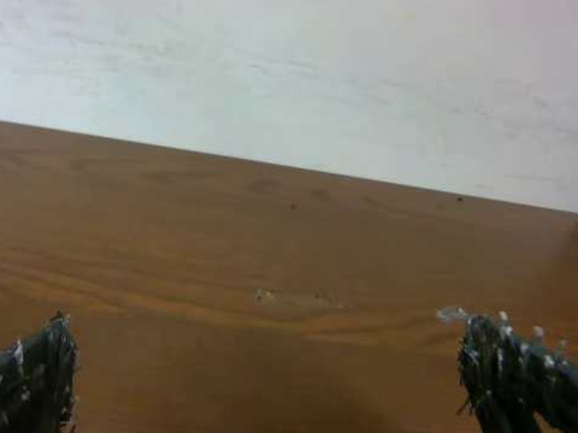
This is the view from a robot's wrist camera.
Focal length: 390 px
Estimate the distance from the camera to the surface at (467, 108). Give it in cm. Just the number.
57.6

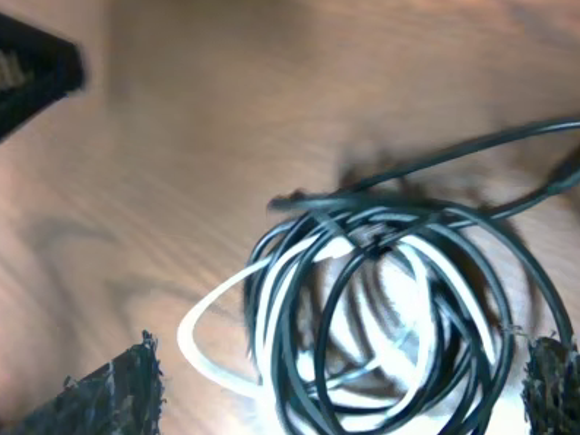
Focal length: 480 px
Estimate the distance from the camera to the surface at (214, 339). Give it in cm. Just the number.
27.8

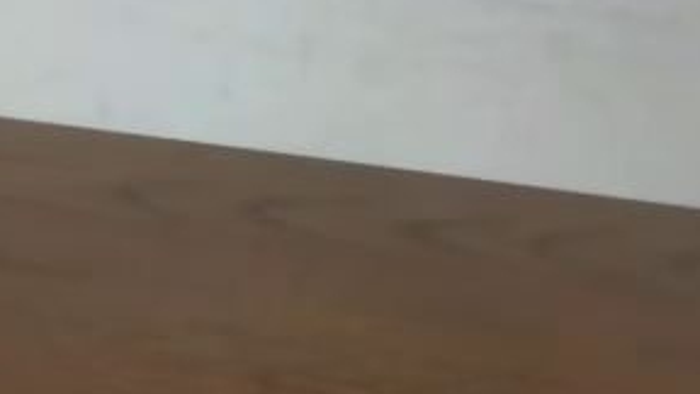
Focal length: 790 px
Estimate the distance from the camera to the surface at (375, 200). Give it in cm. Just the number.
58.0

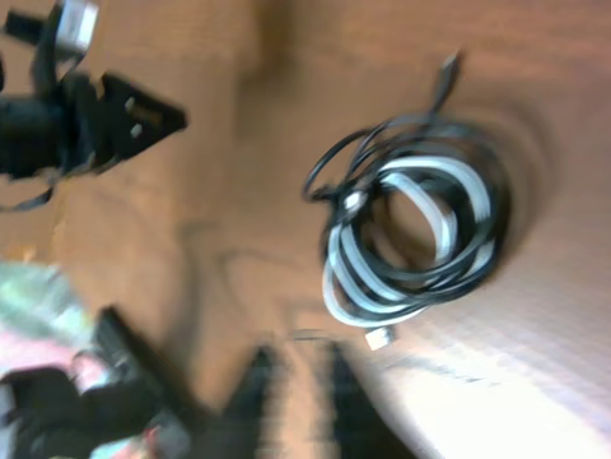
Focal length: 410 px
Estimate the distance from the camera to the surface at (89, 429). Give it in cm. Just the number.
40.2

